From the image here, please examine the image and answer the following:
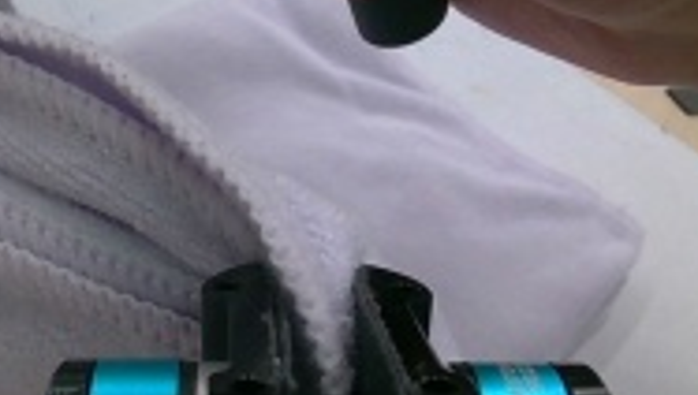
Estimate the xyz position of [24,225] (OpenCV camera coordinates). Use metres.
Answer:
(-0.047, 0.004, 0.112)

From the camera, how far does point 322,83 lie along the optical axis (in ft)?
1.04

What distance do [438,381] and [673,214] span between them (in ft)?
1.03

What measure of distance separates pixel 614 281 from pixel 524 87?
117mm

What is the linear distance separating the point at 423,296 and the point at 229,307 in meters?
0.02

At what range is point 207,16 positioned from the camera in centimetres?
31.9

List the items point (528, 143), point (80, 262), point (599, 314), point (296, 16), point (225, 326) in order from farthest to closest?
1. point (528, 143)
2. point (296, 16)
3. point (599, 314)
4. point (80, 262)
5. point (225, 326)

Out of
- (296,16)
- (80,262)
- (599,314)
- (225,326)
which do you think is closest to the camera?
(225,326)

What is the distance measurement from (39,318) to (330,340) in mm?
57

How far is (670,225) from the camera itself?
36.0cm

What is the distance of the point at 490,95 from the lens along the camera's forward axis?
385 millimetres

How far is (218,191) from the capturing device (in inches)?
4.13

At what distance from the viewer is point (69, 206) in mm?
117

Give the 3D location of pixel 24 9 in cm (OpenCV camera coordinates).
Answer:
(-12.6, -7.3, 30.9)

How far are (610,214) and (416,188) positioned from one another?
0.304 feet

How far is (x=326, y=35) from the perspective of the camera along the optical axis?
1.106 feet

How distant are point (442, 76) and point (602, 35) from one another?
196 millimetres

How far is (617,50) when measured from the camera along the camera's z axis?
189 millimetres

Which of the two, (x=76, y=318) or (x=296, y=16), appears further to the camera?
(x=296, y=16)

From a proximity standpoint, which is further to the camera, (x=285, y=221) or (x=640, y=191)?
(x=640, y=191)

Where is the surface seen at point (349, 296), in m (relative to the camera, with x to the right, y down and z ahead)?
(0.000, 0.012, 0.099)

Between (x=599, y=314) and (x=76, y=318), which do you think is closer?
(x=76, y=318)

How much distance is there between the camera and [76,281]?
112mm
